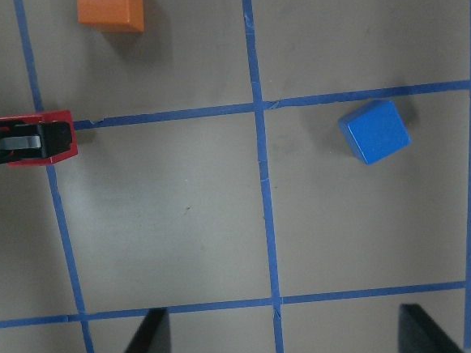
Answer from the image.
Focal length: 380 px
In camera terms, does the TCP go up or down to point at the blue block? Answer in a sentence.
For the fingers to point right at the blue block, the wrist-cam view says move up.
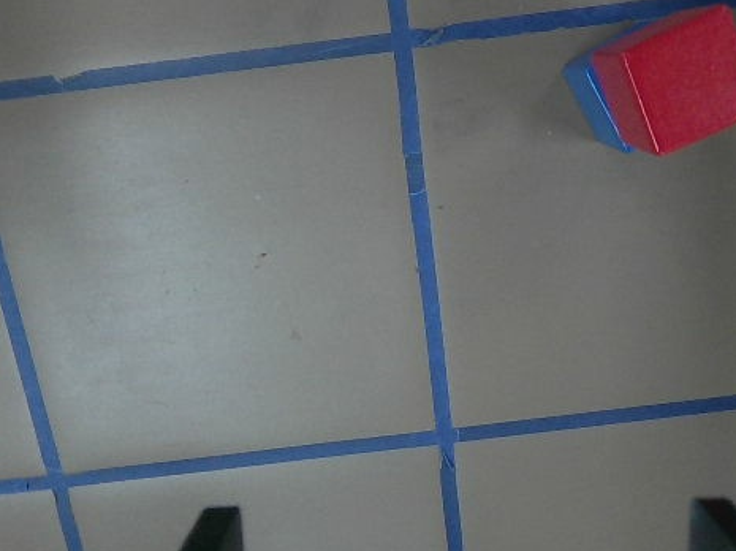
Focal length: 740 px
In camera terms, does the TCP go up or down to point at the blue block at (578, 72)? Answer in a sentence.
For the fingers to point right at the blue block at (578, 72), the wrist-cam view says move up.
